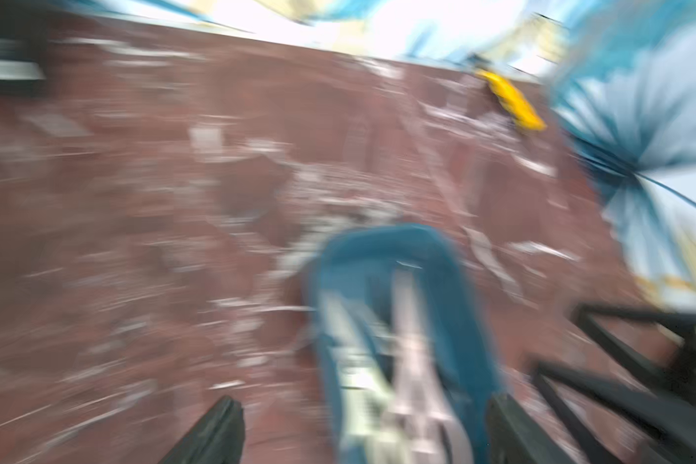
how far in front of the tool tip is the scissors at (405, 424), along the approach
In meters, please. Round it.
0.13

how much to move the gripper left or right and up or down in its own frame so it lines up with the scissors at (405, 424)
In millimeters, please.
right by 38, then down by 205

